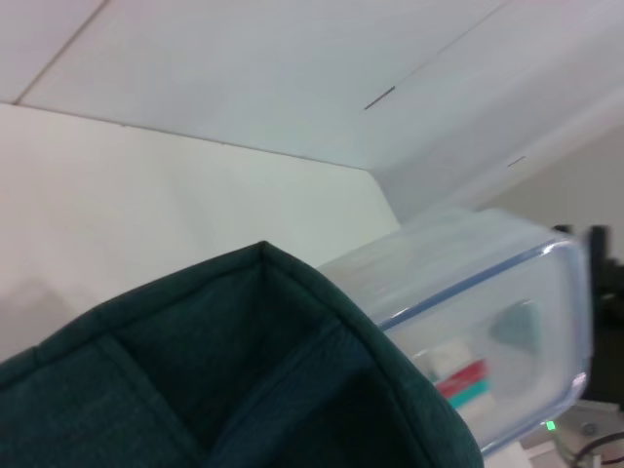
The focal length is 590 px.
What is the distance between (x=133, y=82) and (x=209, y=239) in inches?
5.71

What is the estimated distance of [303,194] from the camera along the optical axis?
715 mm

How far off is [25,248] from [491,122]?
0.784 m

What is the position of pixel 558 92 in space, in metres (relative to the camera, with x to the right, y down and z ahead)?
(0.405, -0.234, 0.966)

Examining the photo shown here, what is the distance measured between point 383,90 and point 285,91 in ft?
0.479

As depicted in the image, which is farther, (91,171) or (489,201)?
(489,201)

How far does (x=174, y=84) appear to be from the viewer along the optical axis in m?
0.481

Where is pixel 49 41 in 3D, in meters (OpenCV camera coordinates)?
(-0.161, -0.123, 0.377)

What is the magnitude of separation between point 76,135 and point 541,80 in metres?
0.683

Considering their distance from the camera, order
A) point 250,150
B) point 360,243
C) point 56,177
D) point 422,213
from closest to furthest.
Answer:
point 56,177 < point 250,150 < point 360,243 < point 422,213

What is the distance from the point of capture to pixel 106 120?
0.489 metres

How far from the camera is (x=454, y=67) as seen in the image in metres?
0.699

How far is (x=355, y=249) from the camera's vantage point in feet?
2.471

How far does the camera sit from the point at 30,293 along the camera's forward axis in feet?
1.172

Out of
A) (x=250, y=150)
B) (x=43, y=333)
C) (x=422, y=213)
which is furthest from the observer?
(x=422, y=213)

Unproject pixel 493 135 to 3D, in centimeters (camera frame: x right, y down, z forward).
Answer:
(32.5, -17.7, 103.8)

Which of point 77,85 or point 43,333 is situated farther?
point 77,85

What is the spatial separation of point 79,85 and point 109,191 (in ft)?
0.260

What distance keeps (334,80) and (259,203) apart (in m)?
0.147

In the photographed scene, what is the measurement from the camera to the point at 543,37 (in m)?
0.727

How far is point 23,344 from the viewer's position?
33.8 cm

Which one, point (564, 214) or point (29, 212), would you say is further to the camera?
point (564, 214)

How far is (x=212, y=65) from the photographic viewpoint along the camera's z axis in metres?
0.480
